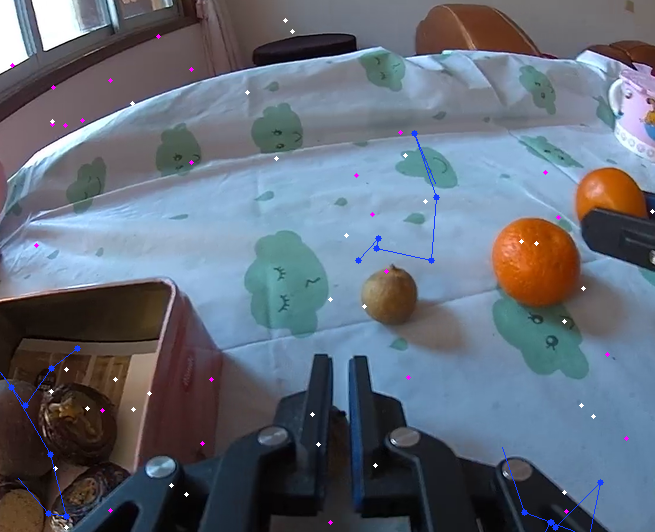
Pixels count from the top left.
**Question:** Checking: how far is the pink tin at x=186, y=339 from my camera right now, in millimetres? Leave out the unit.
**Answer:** 119

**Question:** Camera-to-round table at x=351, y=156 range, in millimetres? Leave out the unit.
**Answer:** 279

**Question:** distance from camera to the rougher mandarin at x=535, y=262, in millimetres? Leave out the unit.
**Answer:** 138

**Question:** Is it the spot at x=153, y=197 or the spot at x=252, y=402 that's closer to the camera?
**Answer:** spot at x=252, y=402

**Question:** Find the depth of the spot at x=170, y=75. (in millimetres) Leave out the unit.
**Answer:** 1556

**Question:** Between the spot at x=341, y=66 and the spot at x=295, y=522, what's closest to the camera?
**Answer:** spot at x=295, y=522

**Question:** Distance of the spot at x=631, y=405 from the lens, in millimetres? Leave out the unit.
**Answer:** 108

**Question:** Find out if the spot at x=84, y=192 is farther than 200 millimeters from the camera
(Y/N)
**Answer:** Y

